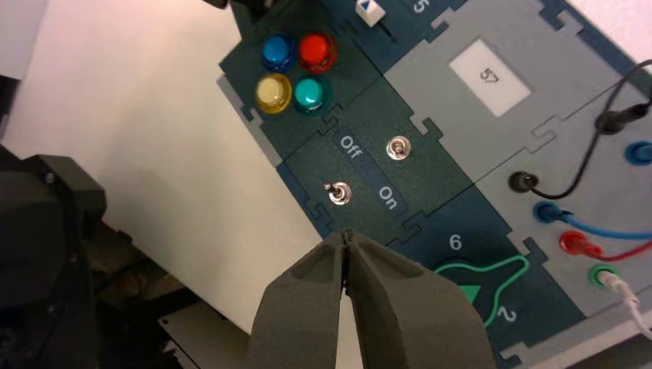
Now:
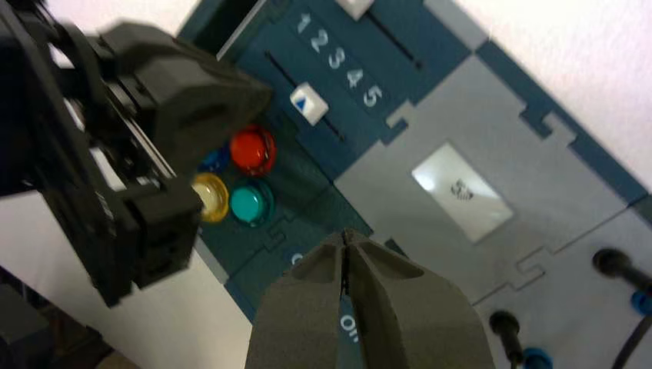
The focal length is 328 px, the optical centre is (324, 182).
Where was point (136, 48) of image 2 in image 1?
moved
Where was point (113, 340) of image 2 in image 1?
[142, 244]
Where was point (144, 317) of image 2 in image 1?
[178, 220]
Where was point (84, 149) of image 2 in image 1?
moved
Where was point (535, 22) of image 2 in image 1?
out of view
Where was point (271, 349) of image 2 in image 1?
on the gripper
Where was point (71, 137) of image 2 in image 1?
moved
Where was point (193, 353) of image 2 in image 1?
[219, 251]
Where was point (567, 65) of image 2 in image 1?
out of view
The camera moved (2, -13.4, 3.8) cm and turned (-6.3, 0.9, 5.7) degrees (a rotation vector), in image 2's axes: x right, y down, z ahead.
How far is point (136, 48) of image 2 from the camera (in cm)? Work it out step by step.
In image 1: it moved, so can't triangulate
Estimated depth ≈ 14.7 cm
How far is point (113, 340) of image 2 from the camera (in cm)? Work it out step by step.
In image 1: (142, 244)
Lens distortion: small
With the camera's turn undone = (142, 244) rotated by (6.3, -0.9, -5.7) degrees = (144, 225)
Parallax in y = 225 - 340 = -115 px
Pixels from centre = 225 - 182 = 43 px
Depth = (focal length · move down - pixels from centre · move ahead) / parallax = (328 · (-13.4) - 43 · 3.8) / (-115) = (-4395.2 - 163.4) / (-115) = -4558.6 / (-115) = 39.6 cm
